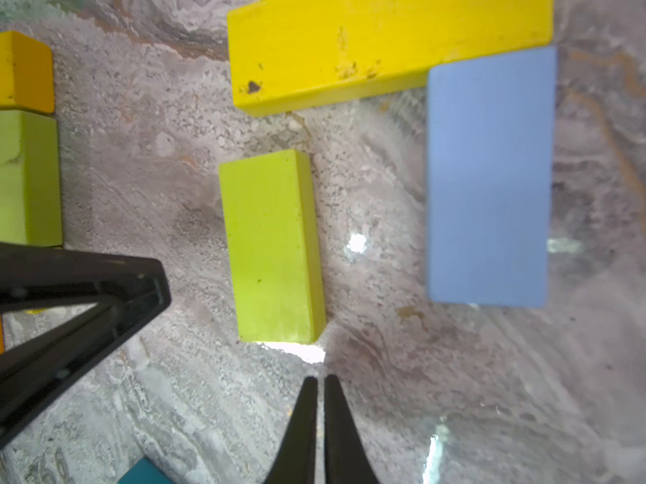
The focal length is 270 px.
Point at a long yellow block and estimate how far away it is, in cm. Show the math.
Position in the image: (321, 53)
Edges: (230, 60), (551, 35)
Size in pixels = √((551 - 230)² + (60 - 35)²) = 322 px
Physical size ≈ 8.8 cm
Distance from the camera = focal length · physical size / size in pixels = 270 · 8.8 / 322 = 7.4 cm
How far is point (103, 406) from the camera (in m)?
0.15
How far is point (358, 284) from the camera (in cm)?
9.9
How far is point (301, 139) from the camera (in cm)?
10.0
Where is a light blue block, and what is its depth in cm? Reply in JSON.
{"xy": [491, 96], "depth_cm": 6.9}
